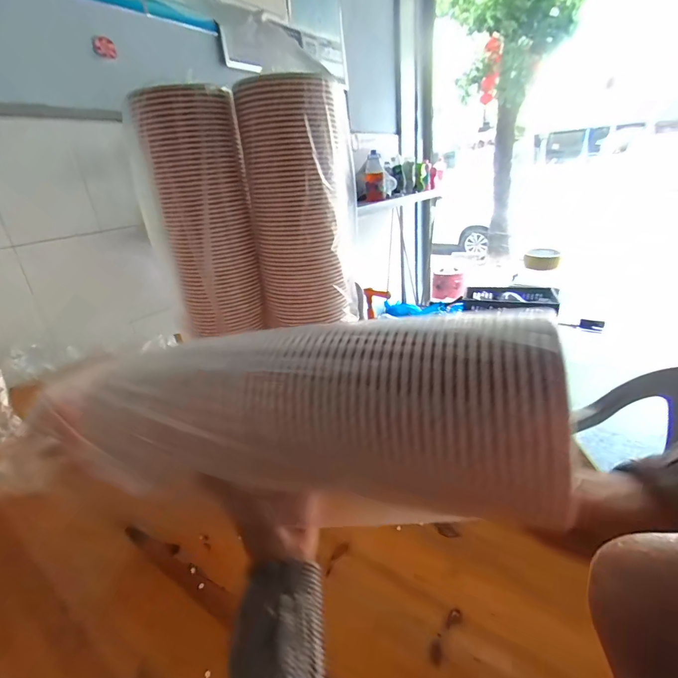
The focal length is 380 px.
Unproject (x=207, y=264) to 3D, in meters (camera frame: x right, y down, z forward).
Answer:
(-0.228, -0.130, 0.656)

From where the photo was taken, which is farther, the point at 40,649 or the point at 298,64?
the point at 298,64

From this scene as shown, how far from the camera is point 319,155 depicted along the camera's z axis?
0.603 metres

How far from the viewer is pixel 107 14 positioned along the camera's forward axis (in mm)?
1166

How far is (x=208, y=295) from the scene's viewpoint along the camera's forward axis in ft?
2.234

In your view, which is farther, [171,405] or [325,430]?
[171,405]

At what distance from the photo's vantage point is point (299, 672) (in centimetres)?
27.5

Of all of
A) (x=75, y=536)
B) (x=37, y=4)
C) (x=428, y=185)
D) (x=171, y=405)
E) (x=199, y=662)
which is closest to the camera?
(x=171, y=405)

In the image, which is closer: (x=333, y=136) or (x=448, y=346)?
(x=448, y=346)

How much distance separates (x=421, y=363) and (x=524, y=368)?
0.228ft

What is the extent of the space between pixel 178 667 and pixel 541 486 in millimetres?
404

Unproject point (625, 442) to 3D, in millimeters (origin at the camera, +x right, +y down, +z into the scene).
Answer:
(1314, 475, 1730)

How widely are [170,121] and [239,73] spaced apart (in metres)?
1.193

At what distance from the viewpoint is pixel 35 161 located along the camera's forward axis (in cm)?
110.5

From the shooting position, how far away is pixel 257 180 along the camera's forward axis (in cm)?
62.6

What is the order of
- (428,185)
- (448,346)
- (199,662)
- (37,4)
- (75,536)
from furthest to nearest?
1. (428,185)
2. (37,4)
3. (75,536)
4. (199,662)
5. (448,346)

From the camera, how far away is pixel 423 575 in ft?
1.478

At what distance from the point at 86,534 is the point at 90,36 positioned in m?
1.443

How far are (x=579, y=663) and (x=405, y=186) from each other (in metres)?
2.280

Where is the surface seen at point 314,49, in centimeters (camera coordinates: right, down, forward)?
(-12.3, -144.4, 188.5)

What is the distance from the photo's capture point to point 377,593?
434 millimetres

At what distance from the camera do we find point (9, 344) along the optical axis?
0.935 meters

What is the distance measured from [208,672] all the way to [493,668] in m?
0.282
